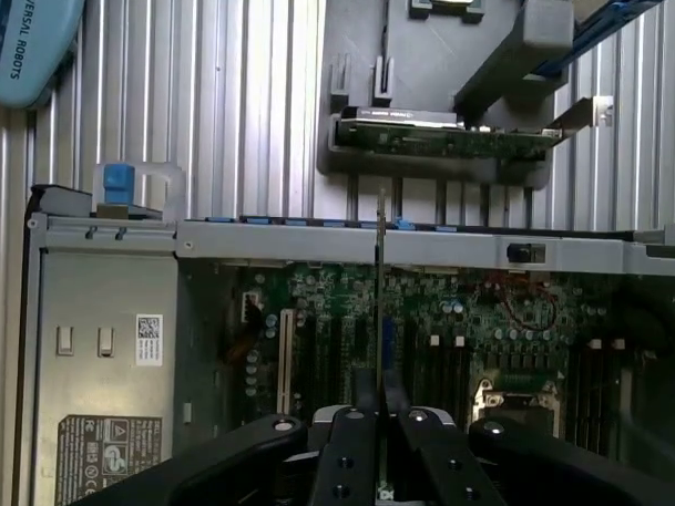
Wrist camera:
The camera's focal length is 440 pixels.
Prompt: distance camera the point at (565, 30)
(in mm)
Response: Its depth is about 246 millimetres.

Prompt: distance camera the point at (153, 59)
(in mm)
Response: Its depth is about 379 millimetres.

Prompt: distance camera the point at (115, 13)
(in mm)
Response: Its depth is about 379 millimetres.

Prompt: distance camera the point at (172, 102)
(in mm)
Response: Its depth is about 378 millimetres.

Prompt: distance camera the point at (125, 307)
(in mm)
Response: Its depth is about 213 millimetres.

Prompt: distance camera the point at (63, 127)
(in mm)
Response: Its depth is about 374 millimetres.

Prompt: Quick one: depth of the point at (484, 50)? (in mm)
Response: Its depth is about 384 millimetres.

Prompt: Estimate, in the real 3D scene, the distance from the point at (484, 50) to the point at (115, 13). (in mm)
Response: Somewhere around 325 millimetres.

